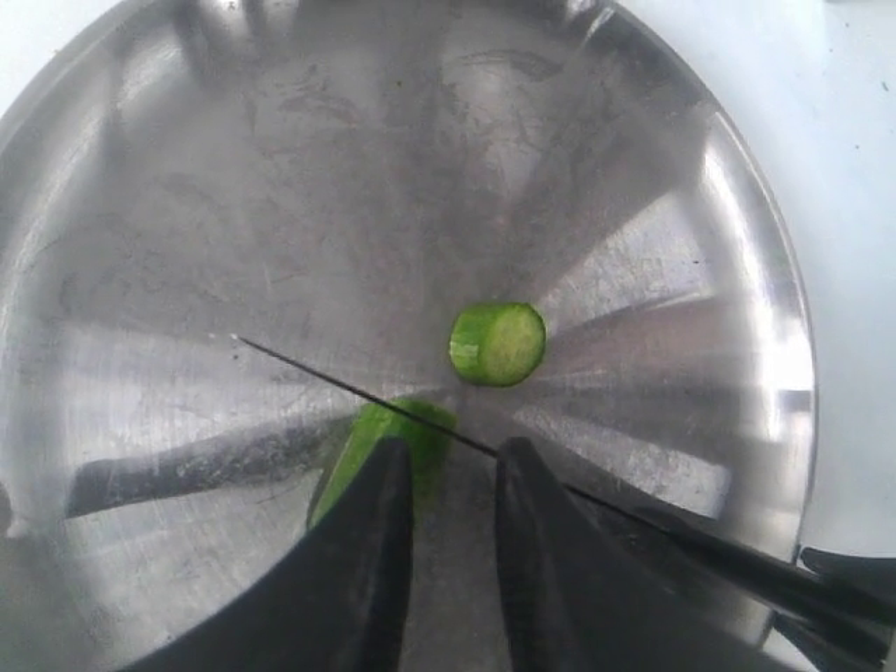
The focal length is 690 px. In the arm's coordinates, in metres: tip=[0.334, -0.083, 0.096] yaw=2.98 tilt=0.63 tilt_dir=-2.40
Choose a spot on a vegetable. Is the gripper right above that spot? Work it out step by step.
Vegetable: at (497, 343)
Spot straight below the gripper: (358, 457)
Error right in the image ~ 0.033 m
Error up in the image ~ 0.029 m
Image right, in the arm's axes = (cos(yaw), sin(yaw)) = (cos(2.98), sin(2.98)) = (-0.987, 0.161)
Image up, in the arm's axes = (-sin(yaw), cos(yaw)) = (-0.161, -0.987)
Move = error right * image right + error up * image up = 0.033 * (-0.987, 0.161) + 0.029 * (-0.161, -0.987) = (-0.037, -0.023) m
New position = tip + move = (0.334, -0.083) + (-0.037, -0.023) = (0.297, -0.106) m
Distance to move = sqrt((-0.037)**2 + (-0.023)**2) = 0.044 m
Lined up (within 0.02 m)? 0.044 >= 0.02, so no
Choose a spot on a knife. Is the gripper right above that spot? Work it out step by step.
Knife: at (352, 388)
Spot straight below the gripper: (358, 457)
Error right in the image ~ -0.002 m
Error up in the image ~ 0.017 m
Image right, in the arm's axes = (cos(yaw), sin(yaw)) = (cos(2.98), sin(2.98)) = (-0.987, 0.161)
Image up, in the arm's axes = (-sin(yaw), cos(yaw)) = (-0.161, -0.987)
Move = error right * image right + error up * image up = -0.002 * (-0.987, 0.161) + 0.017 * (-0.161, -0.987) = (-0.001, -0.017) m
New position = tip + move = (0.334, -0.083) + (-0.001, -0.017) = (0.333, -0.100) m
Distance to move = sqrt((-0.001)**2 + (-0.017)**2) = 0.017 m
Lined up (within 0.02 m)? 0.017 < 0.02, so yes
